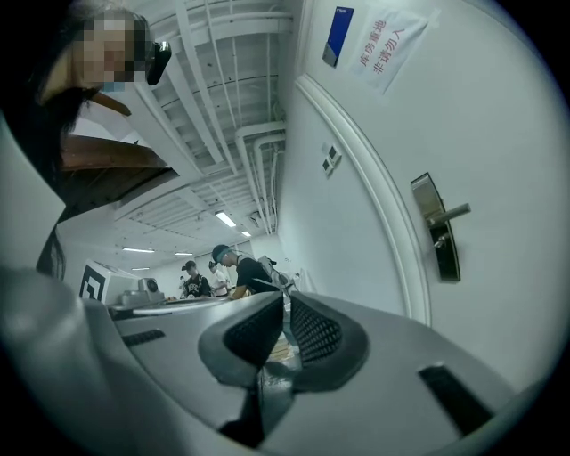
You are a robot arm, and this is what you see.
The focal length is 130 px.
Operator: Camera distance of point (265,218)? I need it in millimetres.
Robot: 3328 millimetres.
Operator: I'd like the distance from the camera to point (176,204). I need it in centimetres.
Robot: 204.5 centimetres.
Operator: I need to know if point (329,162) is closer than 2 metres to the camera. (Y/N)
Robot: Y.
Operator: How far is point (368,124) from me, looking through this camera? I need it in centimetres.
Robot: 39.1 centimetres.
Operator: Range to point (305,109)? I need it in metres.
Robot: 0.739 metres.
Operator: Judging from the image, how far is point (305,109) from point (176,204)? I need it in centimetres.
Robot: 252.3 centimetres.
